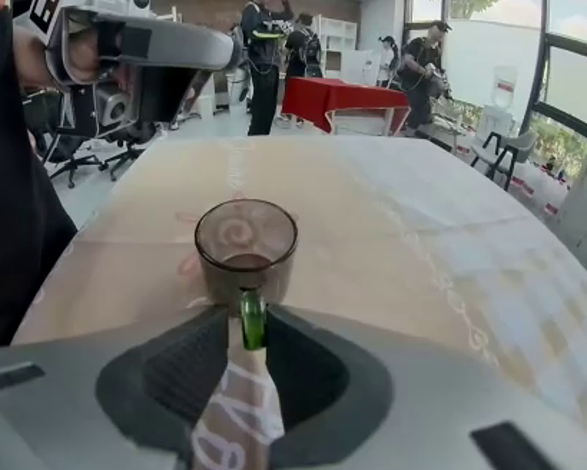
What's the depth to the spot at pixel <438, 154>, in meters? Leave out the unit. -> 0.391
Under 2 metres from the camera, the spot at pixel <291, 79>? Answer yes or no. -> yes
Can you tell how far the spot at pixel <431, 105> is from the camera, in meters? Leave out the unit. -> 2.435
depth check: the spot at pixel <424, 228> beyond the spot at pixel <440, 176>? Answer yes or no. -> no
Report the depth value at the spot at pixel <151, 65>. [meters] Leave out the unit. -> 0.092
What's the distance between the spot at pixel <151, 65> and the spot at pixel <431, 105>, in meters? Leave out the unit. -> 3.435
